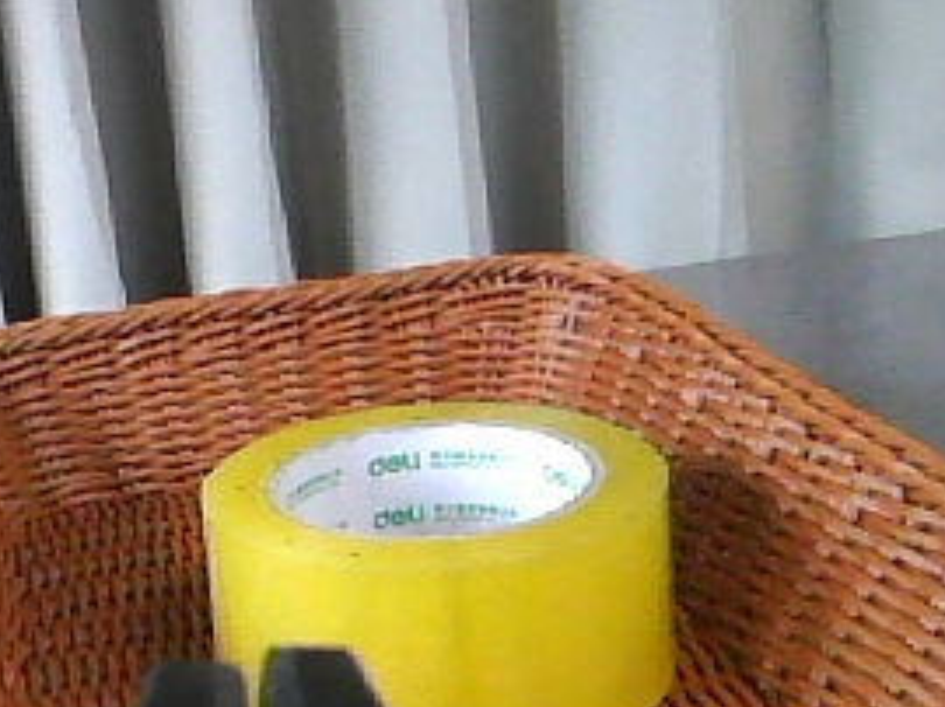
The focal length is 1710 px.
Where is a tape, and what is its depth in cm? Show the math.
Pixel: (477, 544)
Endpoints: (214, 596), (669, 578)
Span in pixels = sqrt((669 - 214)**2 + (596 - 578)**2) = 455 px
Actual span ~ 10.3 cm
Distance = focal length * actual span / span in pixels = 1710 * 10.3 / 455 = 38.7 cm
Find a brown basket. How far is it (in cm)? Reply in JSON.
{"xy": [922, 666], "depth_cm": 34.7}
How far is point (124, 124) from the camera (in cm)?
78.9
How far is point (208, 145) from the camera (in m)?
0.78
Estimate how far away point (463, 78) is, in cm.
76.2
